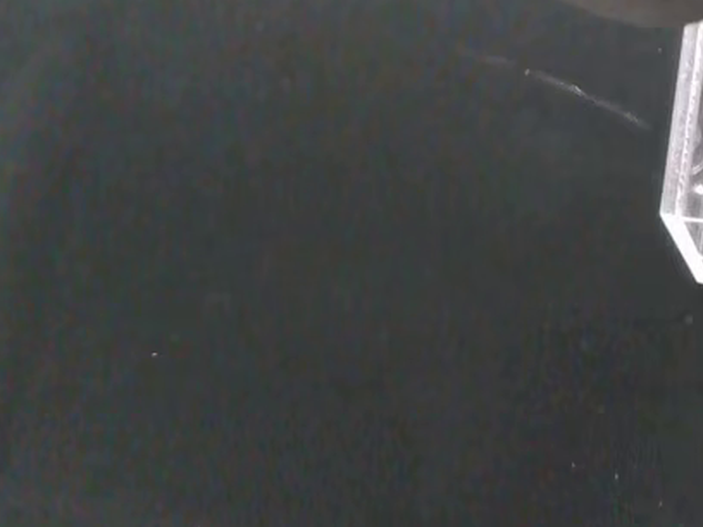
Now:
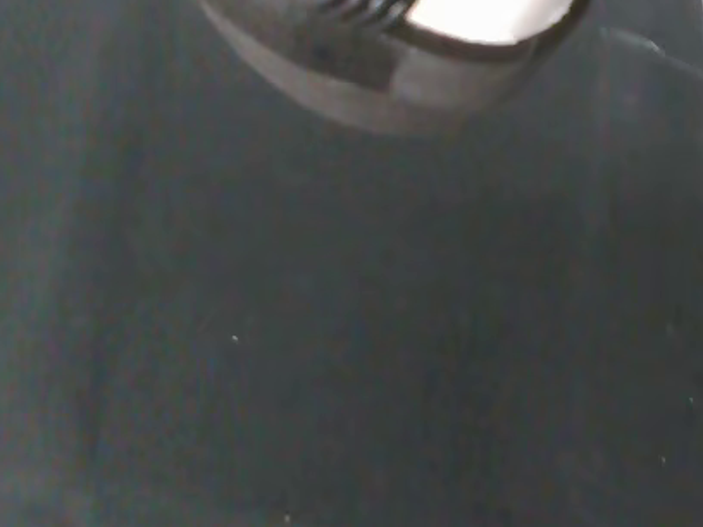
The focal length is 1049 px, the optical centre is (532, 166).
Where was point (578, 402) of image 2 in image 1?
[501, 411]
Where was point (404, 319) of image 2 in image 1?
[336, 332]
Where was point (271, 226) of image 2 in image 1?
[208, 242]
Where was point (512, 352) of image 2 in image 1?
[440, 364]
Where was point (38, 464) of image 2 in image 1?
out of view
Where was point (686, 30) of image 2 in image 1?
[613, 69]
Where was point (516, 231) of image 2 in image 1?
[448, 250]
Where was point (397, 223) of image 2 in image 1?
[333, 240]
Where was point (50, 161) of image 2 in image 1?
out of view
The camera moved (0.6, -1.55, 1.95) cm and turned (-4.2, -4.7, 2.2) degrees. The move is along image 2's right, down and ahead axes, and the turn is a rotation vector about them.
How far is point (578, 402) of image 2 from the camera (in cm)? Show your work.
Match in image 1: (501, 411)
Lens distortion: small
With the camera's turn undone = (501, 411) rotated by (4.2, 4.7, -2.2) degrees = (595, 331)
Shift in y = 331 − 402 = -71 px
Pixels from centre = 331 − 166 = 165 px
Depth = (focal length × move down − pixels from centre × move ahead) ÷ shift = (1049 × (-1.55) − 165 × 1.95) ÷ (-71) = (-1625.95 − 321.75) ÷ (-71) = -1947.7 ÷ (-71) = 27.4 cm
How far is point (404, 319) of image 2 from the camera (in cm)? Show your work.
Match in image 1: (336, 332)
Lens distortion: small
With the camera's turn undone = (336, 332) rotated by (4.2, 4.7, -2.2) degrees = (430, 258)
Shift in y = 258 − 319 = -61 px
Pixels from centre = 258 − 166 = 92 px
Depth = (focal length × move down − pixels from centre × move ahead) ÷ shift = (1049 × (-1.55) − 92 × 1.95) ÷ (-61) = (-1625.95 − 179.4) ÷ (-61) = -1805.35 ÷ (-61) = 29.6 cm
